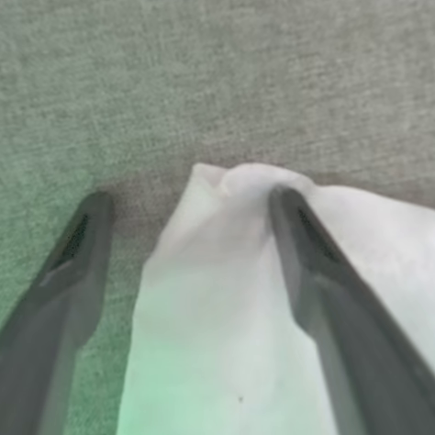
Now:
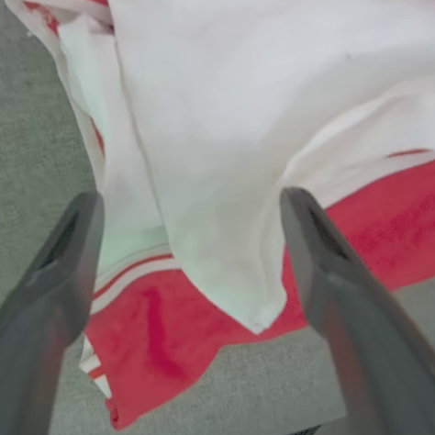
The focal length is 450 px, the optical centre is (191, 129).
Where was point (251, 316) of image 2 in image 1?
out of view
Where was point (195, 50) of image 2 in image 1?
out of view
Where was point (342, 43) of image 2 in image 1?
out of view
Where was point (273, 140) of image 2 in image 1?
out of view
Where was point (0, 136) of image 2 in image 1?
out of view
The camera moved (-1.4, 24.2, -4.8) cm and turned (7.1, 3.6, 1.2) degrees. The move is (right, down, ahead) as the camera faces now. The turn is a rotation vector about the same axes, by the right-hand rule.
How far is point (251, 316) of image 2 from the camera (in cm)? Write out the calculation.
In image 1: out of view, so can't triangulate
Depth ≈ 14.7 cm
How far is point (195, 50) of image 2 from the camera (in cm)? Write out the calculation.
In image 1: out of view, so can't triangulate
Depth ≈ 14.1 cm
